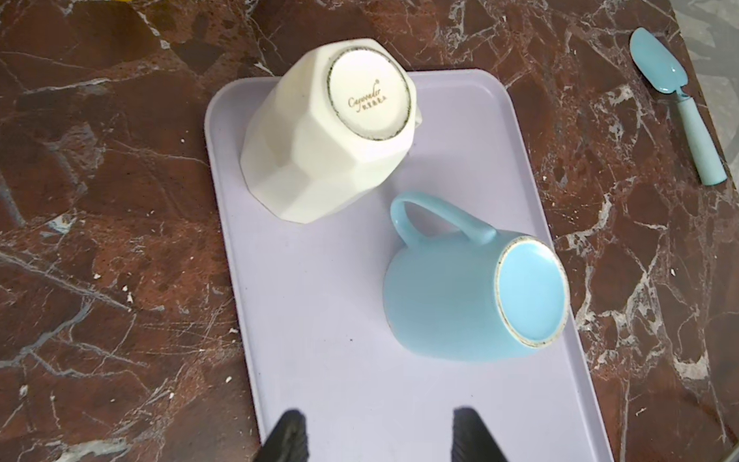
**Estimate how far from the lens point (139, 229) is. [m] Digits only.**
0.26

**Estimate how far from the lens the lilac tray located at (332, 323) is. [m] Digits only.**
0.30

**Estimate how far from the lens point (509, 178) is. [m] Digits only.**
0.39

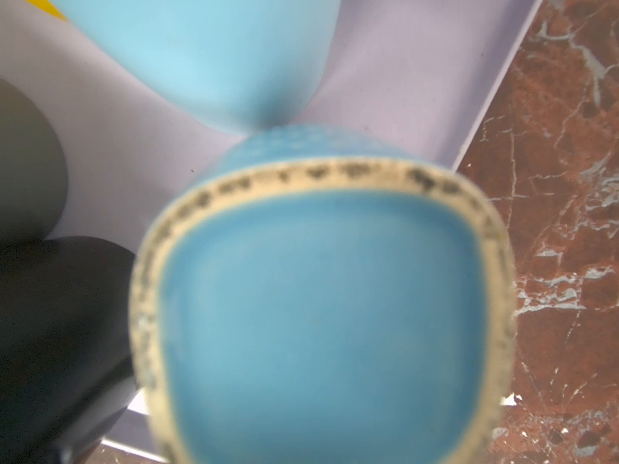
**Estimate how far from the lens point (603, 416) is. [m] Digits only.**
0.17

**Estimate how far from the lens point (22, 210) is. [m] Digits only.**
0.11

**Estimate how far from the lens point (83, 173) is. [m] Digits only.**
0.13

